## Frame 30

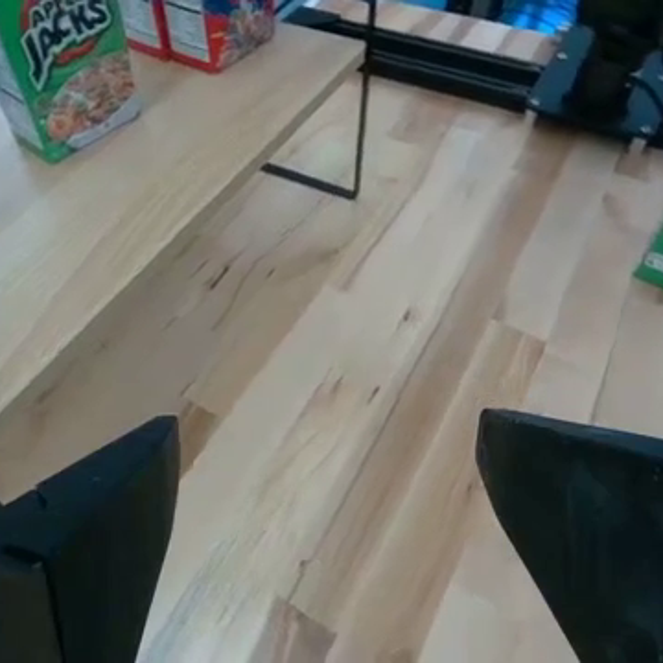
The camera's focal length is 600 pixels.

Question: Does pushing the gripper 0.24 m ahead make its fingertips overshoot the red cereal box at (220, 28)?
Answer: No

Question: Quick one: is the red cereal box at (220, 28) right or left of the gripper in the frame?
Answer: Left

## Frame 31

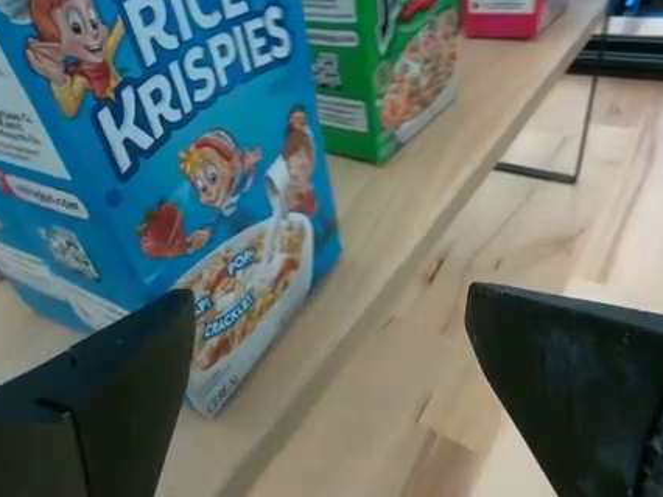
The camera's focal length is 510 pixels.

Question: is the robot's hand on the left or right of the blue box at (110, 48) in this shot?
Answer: Right

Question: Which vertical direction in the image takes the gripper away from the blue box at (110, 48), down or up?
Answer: Down

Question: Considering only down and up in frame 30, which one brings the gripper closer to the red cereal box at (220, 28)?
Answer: Up

